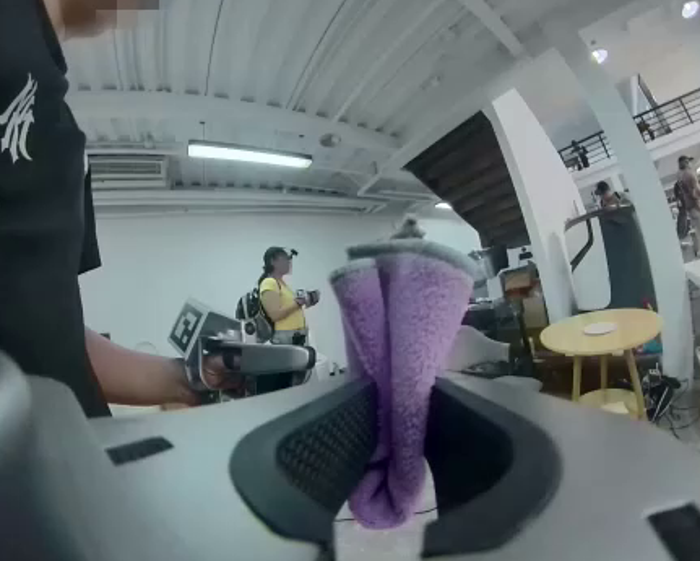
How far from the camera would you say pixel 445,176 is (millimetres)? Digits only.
2961
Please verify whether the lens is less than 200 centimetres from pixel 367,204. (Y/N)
N
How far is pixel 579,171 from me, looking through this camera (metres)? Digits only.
4.085
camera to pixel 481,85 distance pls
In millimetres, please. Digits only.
1492
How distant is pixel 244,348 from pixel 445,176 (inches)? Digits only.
133.2
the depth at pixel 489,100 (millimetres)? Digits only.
1622
